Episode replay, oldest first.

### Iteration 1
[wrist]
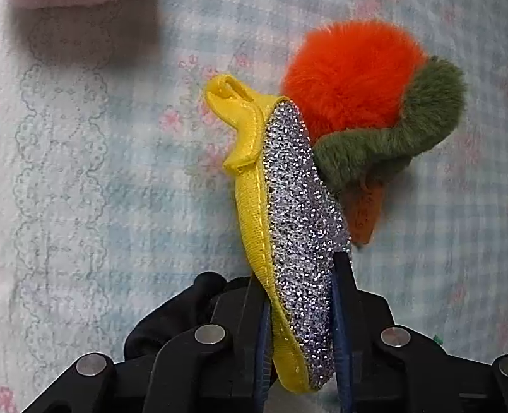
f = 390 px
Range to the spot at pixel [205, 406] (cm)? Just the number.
7.0
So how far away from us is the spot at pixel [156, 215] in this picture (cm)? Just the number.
16.1
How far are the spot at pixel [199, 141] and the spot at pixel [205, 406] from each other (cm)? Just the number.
11.9

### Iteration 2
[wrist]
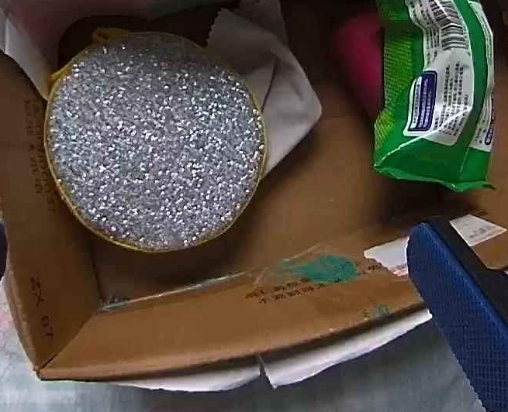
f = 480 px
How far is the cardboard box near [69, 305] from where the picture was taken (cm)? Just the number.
19.3
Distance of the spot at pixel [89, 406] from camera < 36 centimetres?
Yes.

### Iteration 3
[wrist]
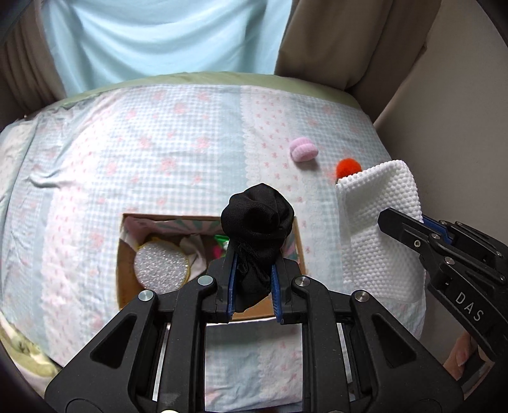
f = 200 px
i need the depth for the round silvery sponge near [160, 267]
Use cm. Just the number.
32.0
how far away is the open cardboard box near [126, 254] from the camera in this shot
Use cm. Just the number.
28.4
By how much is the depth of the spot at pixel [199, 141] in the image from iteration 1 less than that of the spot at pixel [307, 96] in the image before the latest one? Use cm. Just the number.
8.2
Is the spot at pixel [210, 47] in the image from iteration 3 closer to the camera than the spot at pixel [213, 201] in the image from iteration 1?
No.

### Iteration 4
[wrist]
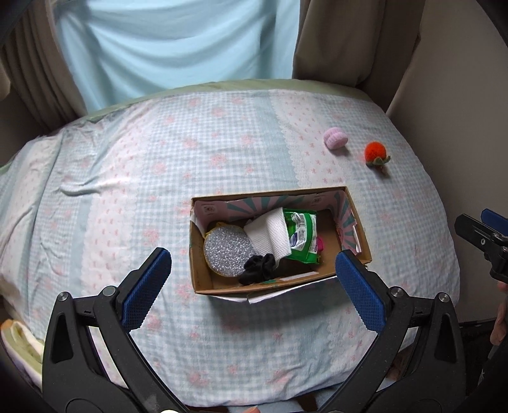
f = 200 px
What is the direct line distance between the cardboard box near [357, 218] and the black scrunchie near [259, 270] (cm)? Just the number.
21.3
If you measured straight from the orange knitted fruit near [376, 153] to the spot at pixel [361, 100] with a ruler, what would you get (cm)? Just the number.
40.6
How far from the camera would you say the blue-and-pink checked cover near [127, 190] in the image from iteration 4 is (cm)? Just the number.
46.5
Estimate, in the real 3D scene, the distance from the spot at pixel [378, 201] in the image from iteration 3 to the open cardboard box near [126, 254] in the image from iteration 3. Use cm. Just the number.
37.2
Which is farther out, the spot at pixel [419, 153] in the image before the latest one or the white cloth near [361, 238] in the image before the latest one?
spot at pixel [419, 153] in the image before the latest one
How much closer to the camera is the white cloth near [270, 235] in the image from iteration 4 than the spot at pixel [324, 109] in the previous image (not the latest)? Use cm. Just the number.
27.1
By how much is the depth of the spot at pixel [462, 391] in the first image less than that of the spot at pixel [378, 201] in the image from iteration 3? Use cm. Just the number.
6.2
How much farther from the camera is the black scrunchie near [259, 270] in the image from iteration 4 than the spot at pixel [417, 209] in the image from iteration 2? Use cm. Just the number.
5.4
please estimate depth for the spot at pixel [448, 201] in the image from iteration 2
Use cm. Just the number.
27.1
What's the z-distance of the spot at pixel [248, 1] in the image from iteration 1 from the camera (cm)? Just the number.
17.0
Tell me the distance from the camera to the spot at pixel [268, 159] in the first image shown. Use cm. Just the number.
10.0
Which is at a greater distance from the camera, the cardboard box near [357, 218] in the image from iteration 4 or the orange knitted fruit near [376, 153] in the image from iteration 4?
orange knitted fruit
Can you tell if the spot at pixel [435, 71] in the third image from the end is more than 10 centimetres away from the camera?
Yes.
